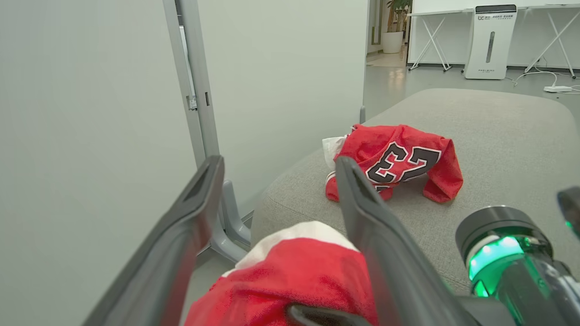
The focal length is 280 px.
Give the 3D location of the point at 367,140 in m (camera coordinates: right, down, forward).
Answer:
(0.118, -0.035, 0.434)

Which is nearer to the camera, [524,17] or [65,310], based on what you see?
[65,310]

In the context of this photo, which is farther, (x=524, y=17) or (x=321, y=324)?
(x=524, y=17)

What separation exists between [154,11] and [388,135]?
0.500 meters

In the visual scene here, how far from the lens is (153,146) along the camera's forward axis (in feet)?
1.939

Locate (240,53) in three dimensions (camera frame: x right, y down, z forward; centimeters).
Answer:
(-12.8, -28.9, 72.2)

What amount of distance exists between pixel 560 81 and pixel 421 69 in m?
1.326

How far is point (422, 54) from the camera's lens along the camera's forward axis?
11.245ft

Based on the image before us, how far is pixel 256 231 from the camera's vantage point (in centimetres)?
56.1

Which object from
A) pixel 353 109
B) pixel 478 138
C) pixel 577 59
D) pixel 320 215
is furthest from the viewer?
pixel 577 59

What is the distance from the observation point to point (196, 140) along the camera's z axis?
681 millimetres

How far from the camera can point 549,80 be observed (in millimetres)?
2445

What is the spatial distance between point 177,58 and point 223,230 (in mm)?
470

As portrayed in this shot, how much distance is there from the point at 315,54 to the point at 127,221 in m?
0.784

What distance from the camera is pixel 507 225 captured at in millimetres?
150

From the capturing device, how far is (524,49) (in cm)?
263.4

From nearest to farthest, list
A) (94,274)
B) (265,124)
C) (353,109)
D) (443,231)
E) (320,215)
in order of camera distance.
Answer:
(443,231), (320,215), (94,274), (265,124), (353,109)

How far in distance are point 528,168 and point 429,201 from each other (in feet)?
0.732

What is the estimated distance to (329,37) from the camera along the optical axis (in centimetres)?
103.4

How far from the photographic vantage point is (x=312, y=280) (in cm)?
11.0

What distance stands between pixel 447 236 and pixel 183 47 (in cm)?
60.9

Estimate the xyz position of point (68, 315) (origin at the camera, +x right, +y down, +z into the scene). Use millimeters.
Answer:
(-435, 303, 521)

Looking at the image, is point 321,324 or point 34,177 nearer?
point 321,324
